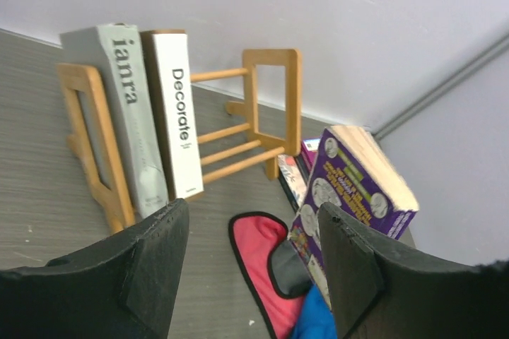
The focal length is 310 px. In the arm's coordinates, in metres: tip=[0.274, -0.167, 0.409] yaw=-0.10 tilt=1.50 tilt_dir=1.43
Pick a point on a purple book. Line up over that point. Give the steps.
Purple book: at (360, 183)
Where the gripper would land: (122, 324)
Error right in the image ≈ 0.151 m
Error up in the image ≈ 0.092 m
Image right, in the arm's axes = (cos(yaw), sin(yaw)) = (cos(-0.10), sin(-0.10)) = (0.995, -0.100)
Image up, in the arm's axes = (-sin(yaw), cos(yaw)) = (0.100, 0.995)
Move = error right * image right + error up * image up = 0.151 * (0.995, -0.100) + 0.092 * (0.100, 0.995) = (0.159, 0.076) m
Goal = tip + move = (0.274, -0.167) + (0.159, 0.076) = (0.433, -0.091) m
Distance to move = sqrt(0.159^2 + 0.076^2) = 0.176 m
Lined up already (within 0.02 m)? 0.176 >= 0.02, so no
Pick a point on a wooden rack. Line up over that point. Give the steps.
Wooden rack: at (80, 75)
Where the gripper would land: (122, 324)
Error right in the image ≈ -0.132 m
Error up in the image ≈ 0.210 m
Image right, in the arm's axes = (cos(yaw), sin(yaw)) = (cos(-0.10), sin(-0.10)) = (0.995, -0.100)
Image up, in the arm's axes = (-sin(yaw), cos(yaw)) = (0.100, 0.995)
Move = error right * image right + error up * image up = -0.132 * (0.995, -0.100) + 0.210 * (0.100, 0.995) = (-0.110, 0.222) m
Goal = tip + move = (0.274, -0.167) + (-0.110, 0.222) = (0.164, 0.055) m
Distance to move = sqrt((-0.110)^2 + 0.222^2) = 0.248 m
Lined up already (within 0.02 m)? 0.248 >= 0.02, so no
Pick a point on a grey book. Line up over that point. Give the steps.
Grey book: at (102, 46)
Where the gripper would land: (122, 324)
Error right in the image ≈ -0.113 m
Error up in the image ≈ 0.205 m
Image right, in the arm's axes = (cos(yaw), sin(yaw)) = (cos(-0.10), sin(-0.10)) = (0.995, -0.100)
Image up, in the arm's axes = (-sin(yaw), cos(yaw)) = (0.100, 0.995)
Move = error right * image right + error up * image up = -0.113 * (0.995, -0.100) + 0.205 * (0.100, 0.995) = (-0.092, 0.215) m
Goal = tip + move = (0.274, -0.167) + (-0.092, 0.215) = (0.182, 0.048) m
Distance to move = sqrt((-0.092)^2 + 0.215^2) = 0.234 m
Lined up already (within 0.02 m)? 0.234 >= 0.02, so no
